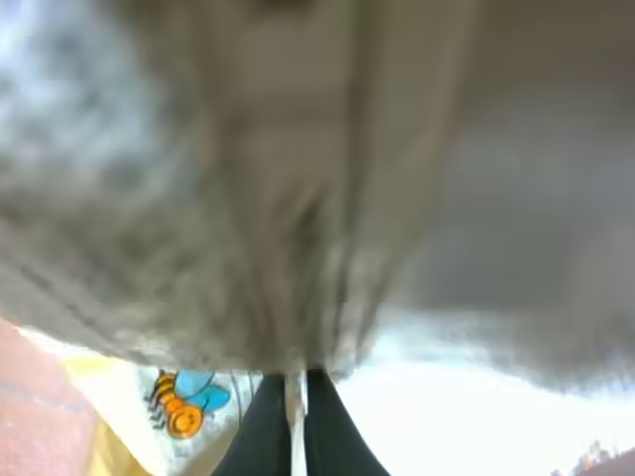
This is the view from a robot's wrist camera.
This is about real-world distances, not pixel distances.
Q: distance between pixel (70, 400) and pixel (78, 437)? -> 2.4 cm.
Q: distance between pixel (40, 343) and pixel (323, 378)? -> 8.6 cm.
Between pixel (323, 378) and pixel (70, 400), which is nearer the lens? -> Pixel (323, 378).
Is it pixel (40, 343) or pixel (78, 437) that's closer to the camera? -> Pixel (40, 343).
